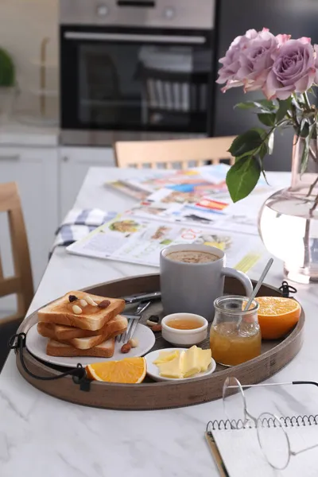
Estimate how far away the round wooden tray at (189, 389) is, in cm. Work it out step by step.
Edges: (16, 343), (302, 341)
Physical span ~ 34.3 cm
Span in the image = sqrt((302 - 16)**2 + (343 - 341)**2) = 286 px
Focal length ~ 960 px
Depth = focal length * physical span / span in the image = 960 * 34.3 / 286 = 115.1 cm
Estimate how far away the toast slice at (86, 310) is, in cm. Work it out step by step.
Edges: (38, 321), (124, 301)
Physical span ~ 11.6 cm
Span in the image = sqrt((124 - 38)**2 + (321 - 301)**2) = 88 px
Depth = focal length * physical span / span in the image = 960 * 11.6 / 88 = 126.5 cm
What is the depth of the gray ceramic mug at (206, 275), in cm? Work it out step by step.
Edges: (160, 283), (252, 283)
Physical span ~ 13.1 cm
Span in the image = 252 - 160 = 92 px
Depth = focal length * physical span / span in the image = 960 * 13.1 / 92 = 136.7 cm
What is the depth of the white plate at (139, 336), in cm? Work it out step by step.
Edges: (26, 344), (154, 344)
Physical span ~ 16.7 cm
Span in the image = 154 - 26 = 128 px
Depth = focal length * physical span / span in the image = 960 * 16.7 / 128 = 125.2 cm
